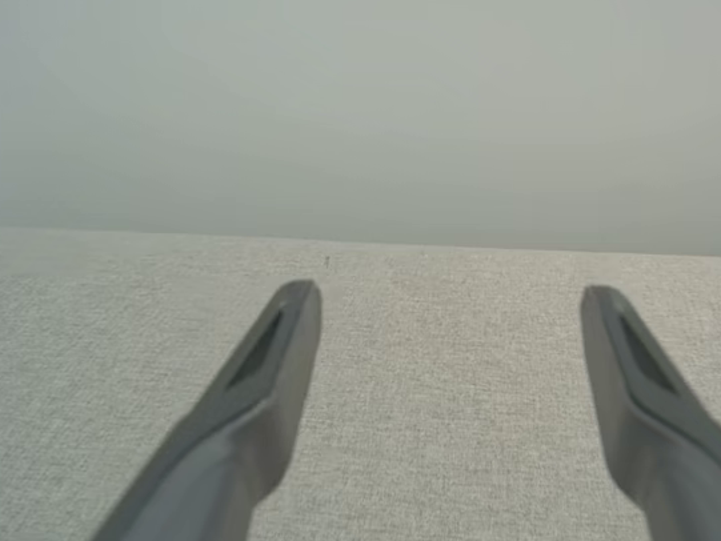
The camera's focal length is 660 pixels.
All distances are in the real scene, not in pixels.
the spot at [645, 12] ↔ the spot at [57, 147] distance: 619 mm
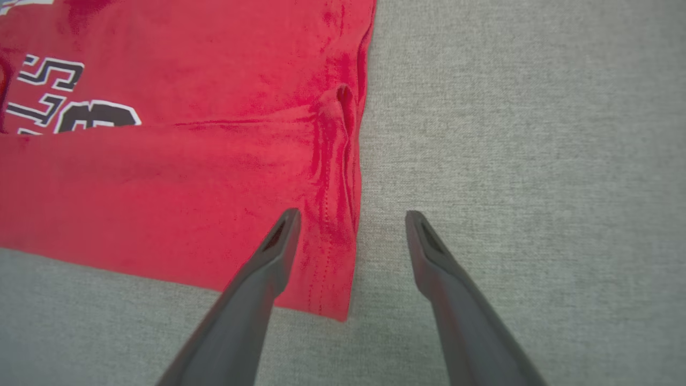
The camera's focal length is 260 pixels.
the spot at [247, 82] ↔ the spot at [56, 289] distance: 183 mm
